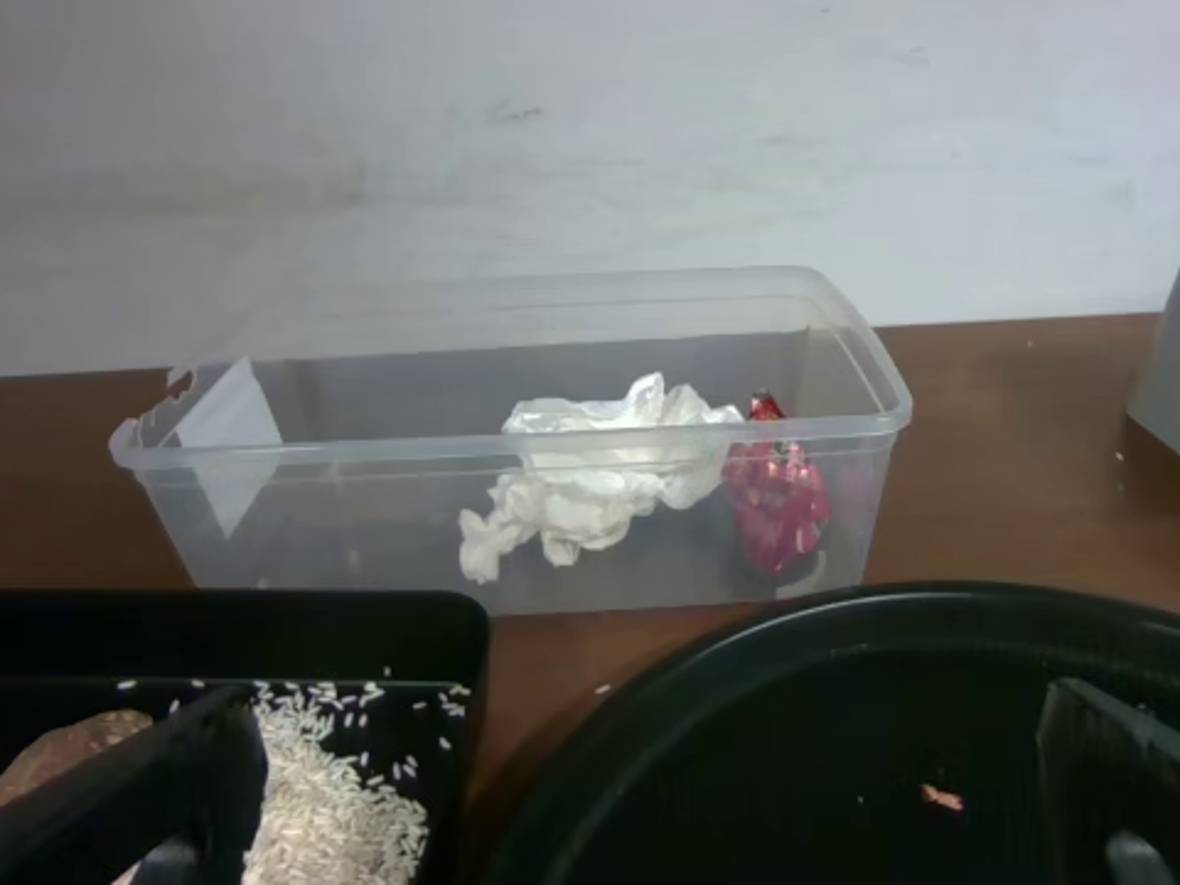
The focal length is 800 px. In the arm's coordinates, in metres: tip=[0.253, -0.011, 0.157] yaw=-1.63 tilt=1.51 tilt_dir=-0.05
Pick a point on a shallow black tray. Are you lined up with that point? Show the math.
Shallow black tray: at (1, 662)
Spot straight below the gripper: below the image
Error right in the image ≈ -0.274 m
Error up in the image ≈ 0.170 m
Image right, in the arm's axes = (cos(yaw), sin(yaw)) = (cos(-1.63), sin(-1.63)) = (-0.059, -0.998)
Image up, in the arm's axes = (-sin(yaw), cos(yaw)) = (0.998, -0.059)
Move = error right · image right + error up · image up = -0.274 · (-0.059, -0.998) + 0.170 · (0.998, -0.059) = (0.186, 0.263) m
Goal = tip + move = (0.253, -0.011) + (0.186, 0.263) = (0.439, 0.252) m
Length of the move = √(0.186² + 0.263²) = 0.322 m
Lined up (within 0.02 m)? 0.322 ≥ 0.02, so no
